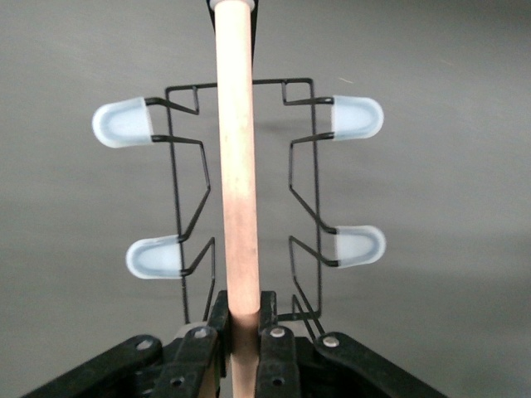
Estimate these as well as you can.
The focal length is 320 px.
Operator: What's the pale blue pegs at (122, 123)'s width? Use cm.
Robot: 2.6
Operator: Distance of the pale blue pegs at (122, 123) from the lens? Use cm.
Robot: 14.4
